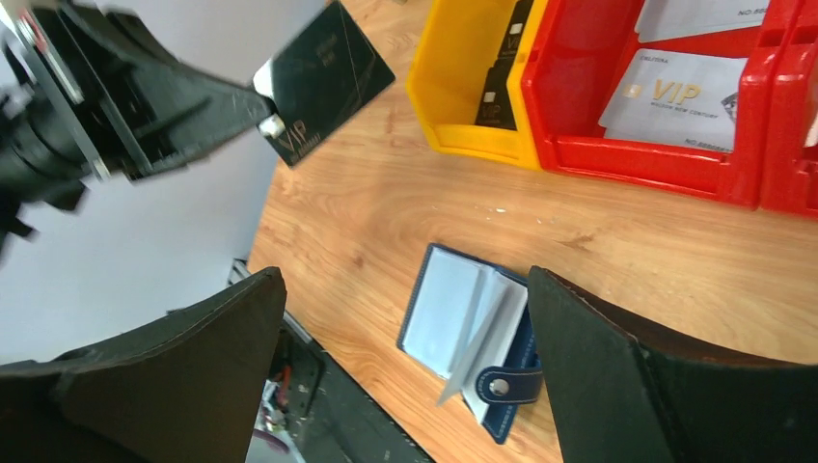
Query: The dark credit card at (331, 72), relative to the gripper: left side or right side? Tell me briefly.
Result: The dark credit card at (331, 72)? left.
Query: Tell me the distance from the camera to the dark credit card at (331, 72). Tell me briefly.
Result: Somewhere near 8.9 in.
